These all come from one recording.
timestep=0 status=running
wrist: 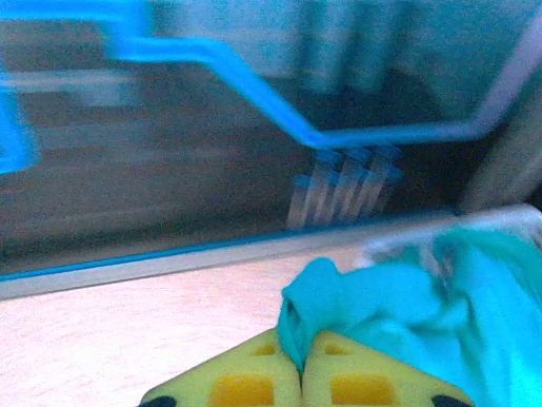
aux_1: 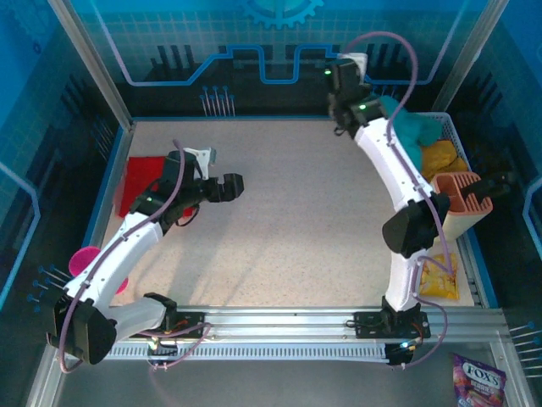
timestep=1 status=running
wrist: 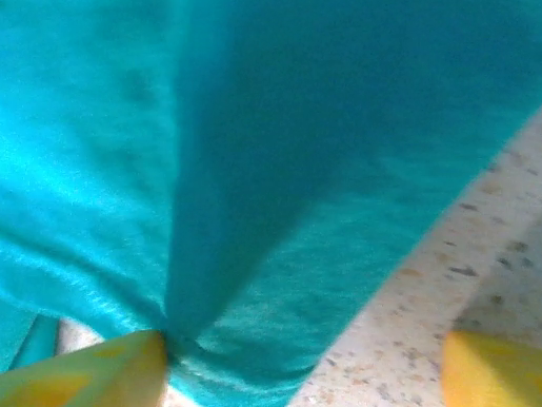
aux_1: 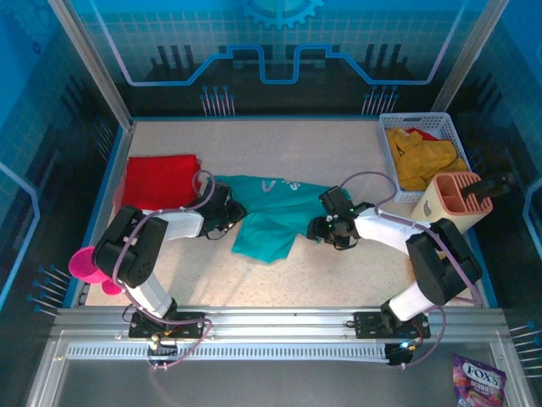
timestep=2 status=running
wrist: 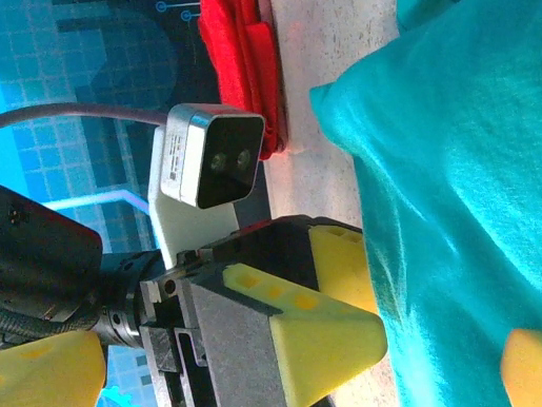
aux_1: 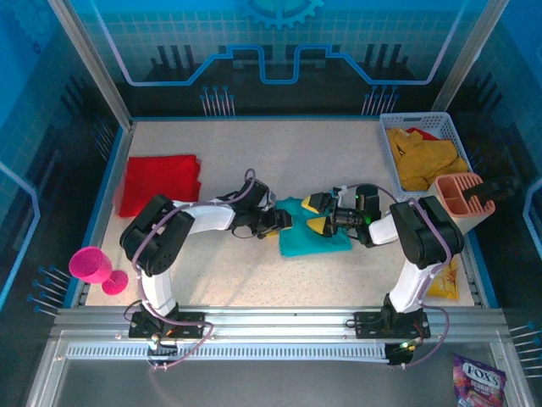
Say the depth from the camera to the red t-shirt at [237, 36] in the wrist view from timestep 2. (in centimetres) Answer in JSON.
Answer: {"answer_cm": 41.7}
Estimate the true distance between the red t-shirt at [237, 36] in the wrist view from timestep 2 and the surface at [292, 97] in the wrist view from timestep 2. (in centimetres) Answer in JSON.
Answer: {"answer_cm": 9.2}
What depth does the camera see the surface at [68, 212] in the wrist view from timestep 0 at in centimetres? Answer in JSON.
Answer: {"answer_cm": 41.7}
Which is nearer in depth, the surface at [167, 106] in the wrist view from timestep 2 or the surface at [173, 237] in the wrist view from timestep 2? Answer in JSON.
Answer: {"answer": "surface at [173, 237] in the wrist view from timestep 2"}
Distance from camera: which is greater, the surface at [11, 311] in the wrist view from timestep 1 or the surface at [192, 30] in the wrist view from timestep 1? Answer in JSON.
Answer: {"answer": "surface at [11, 311] in the wrist view from timestep 1"}
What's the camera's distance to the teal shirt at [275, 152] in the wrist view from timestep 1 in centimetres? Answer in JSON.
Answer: {"answer_cm": 8.7}
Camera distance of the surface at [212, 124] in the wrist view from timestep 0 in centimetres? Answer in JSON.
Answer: {"answer_cm": 37.6}
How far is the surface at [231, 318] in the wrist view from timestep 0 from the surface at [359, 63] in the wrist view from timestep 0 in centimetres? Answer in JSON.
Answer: {"answer_cm": 29.1}
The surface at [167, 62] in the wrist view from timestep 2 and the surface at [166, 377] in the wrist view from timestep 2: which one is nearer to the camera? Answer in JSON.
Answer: {"answer": "surface at [166, 377] in the wrist view from timestep 2"}
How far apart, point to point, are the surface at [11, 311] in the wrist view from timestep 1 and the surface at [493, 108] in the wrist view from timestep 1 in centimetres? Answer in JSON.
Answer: {"answer_cm": 13.9}
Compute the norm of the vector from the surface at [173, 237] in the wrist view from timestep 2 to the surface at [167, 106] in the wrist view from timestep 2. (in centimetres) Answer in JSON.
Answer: {"answer_cm": 59.0}
